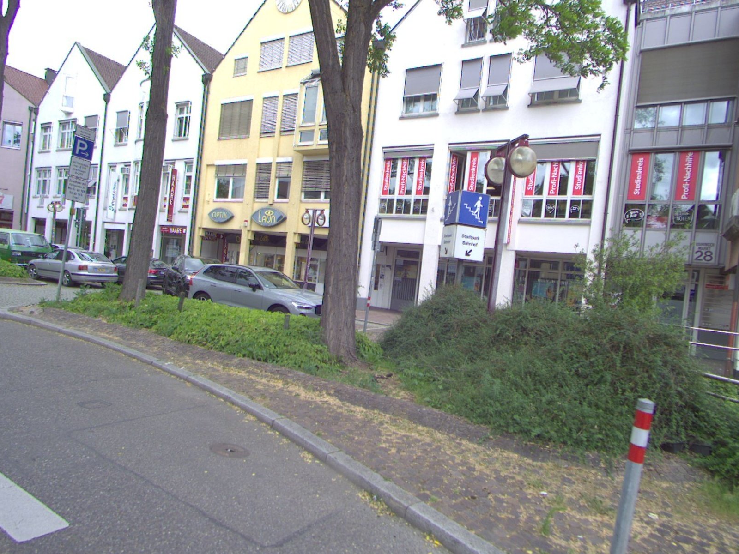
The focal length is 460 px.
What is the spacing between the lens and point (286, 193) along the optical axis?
88.9ft

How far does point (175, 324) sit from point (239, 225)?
17995 millimetres

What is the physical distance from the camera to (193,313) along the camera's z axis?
8.50 metres

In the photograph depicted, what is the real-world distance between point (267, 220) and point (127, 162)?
13.6 meters

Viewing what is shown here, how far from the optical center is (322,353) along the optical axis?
22.7 ft

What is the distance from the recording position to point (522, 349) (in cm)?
624

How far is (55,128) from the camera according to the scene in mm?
35851

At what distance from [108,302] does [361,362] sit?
619 centimetres

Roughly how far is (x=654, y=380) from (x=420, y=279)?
17439 mm

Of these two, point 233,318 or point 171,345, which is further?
point 233,318

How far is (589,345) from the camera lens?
5.14m

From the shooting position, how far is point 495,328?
7.01 metres

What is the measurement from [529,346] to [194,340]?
5.04m

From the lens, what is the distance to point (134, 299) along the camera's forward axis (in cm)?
1003

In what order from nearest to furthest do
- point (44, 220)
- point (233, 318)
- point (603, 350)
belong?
point (603, 350)
point (233, 318)
point (44, 220)

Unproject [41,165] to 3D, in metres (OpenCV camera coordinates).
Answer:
(-25.75, -8.43, 36.58)

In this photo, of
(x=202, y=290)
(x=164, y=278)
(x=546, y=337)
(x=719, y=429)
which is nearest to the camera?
(x=719, y=429)

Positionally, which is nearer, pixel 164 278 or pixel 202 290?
pixel 202 290

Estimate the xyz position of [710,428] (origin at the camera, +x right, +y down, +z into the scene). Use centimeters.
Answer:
(332, 142, 434)

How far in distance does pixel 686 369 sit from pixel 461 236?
596cm

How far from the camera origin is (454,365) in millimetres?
6710

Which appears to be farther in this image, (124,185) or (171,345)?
(124,185)

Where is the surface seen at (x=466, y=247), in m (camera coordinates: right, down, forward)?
(2.16, -0.62, 10.11)
